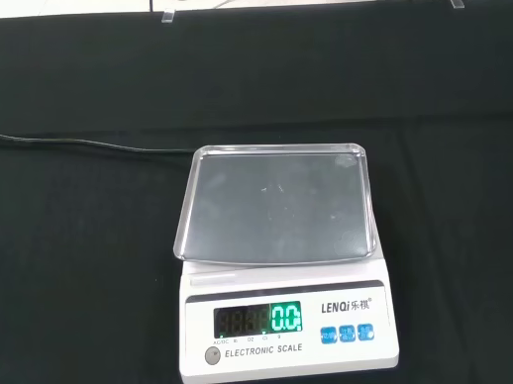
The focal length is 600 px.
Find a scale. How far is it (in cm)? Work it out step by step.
Location: (285, 287)
Opposite edges: (183, 266), (382, 256)
Size in the image = sqrt((382 - 183)**2 + (266 - 256)**2) = 199 px
Actual size ~ 18.2 cm
Depth = focal length * actual size / size in the image = 600 * 18.2 / 199 = 54.9 cm
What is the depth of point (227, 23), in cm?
101.2
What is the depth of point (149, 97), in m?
0.851
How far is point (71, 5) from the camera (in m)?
2.716
